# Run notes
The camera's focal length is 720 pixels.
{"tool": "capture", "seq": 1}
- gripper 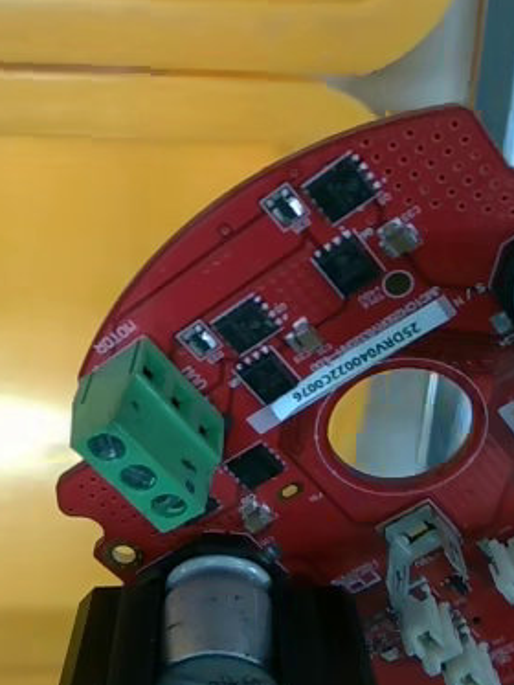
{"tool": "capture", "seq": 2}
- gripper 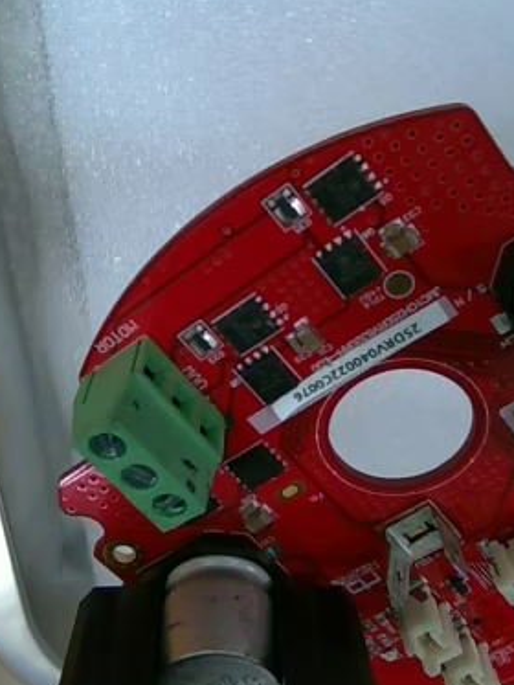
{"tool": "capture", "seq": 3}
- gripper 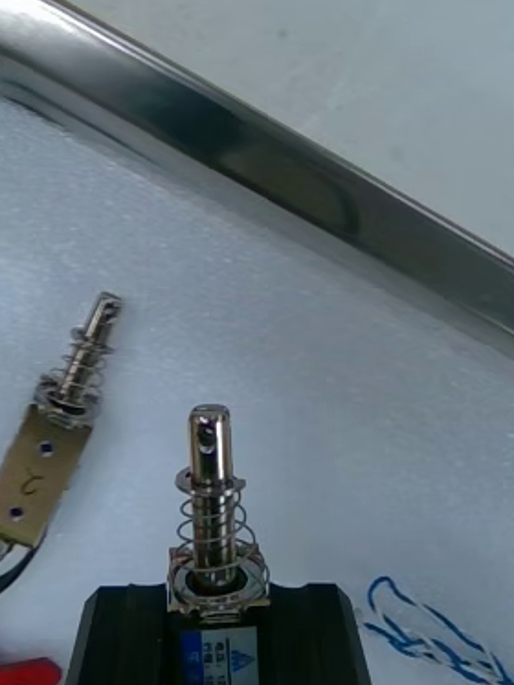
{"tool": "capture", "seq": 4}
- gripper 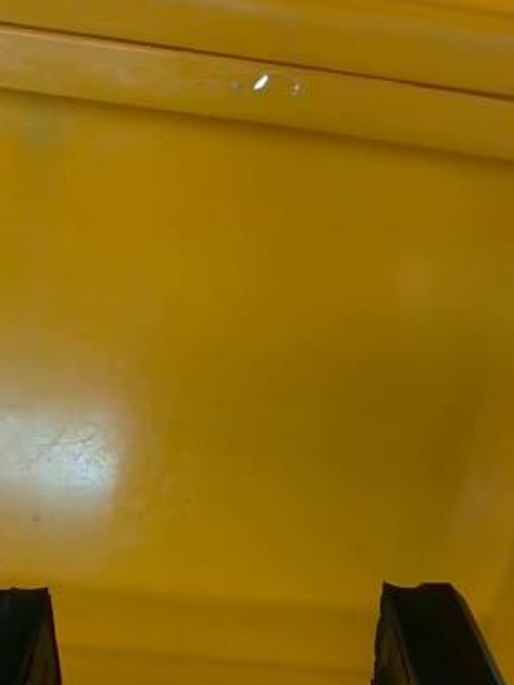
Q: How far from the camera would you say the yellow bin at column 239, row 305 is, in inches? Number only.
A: 10.8
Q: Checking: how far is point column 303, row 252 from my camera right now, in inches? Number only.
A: 10.5
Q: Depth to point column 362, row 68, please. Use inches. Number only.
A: 6.9
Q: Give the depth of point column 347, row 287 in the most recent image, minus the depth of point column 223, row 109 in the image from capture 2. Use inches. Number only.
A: 5.9
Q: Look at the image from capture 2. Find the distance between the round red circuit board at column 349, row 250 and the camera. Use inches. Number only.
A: 3.4
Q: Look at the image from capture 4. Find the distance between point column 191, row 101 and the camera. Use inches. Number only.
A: 7.0
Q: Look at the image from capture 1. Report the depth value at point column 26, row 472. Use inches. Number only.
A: 11.3
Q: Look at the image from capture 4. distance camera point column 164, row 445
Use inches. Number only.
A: 11.9
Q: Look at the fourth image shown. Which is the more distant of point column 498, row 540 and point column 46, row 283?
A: point column 498, row 540
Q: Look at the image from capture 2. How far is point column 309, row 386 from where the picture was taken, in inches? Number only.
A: 3.8
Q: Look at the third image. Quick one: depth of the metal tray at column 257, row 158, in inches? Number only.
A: 4.6
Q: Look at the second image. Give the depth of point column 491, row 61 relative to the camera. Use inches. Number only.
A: 4.8
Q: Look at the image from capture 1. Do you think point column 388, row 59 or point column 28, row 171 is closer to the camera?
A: point column 388, row 59
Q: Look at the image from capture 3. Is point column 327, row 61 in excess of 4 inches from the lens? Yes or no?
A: Yes
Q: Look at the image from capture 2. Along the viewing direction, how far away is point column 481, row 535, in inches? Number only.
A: 4.2
